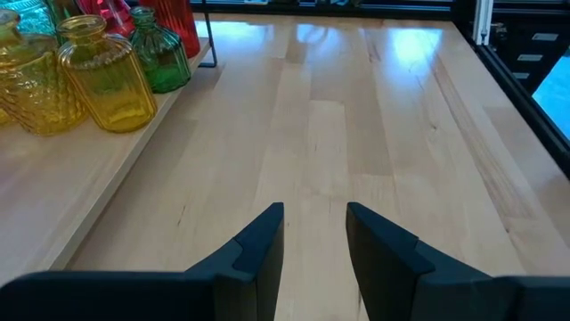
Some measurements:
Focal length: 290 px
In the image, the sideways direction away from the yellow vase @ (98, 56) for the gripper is right.
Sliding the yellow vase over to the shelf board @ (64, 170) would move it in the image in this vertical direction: down.
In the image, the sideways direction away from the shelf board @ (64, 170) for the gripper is right.
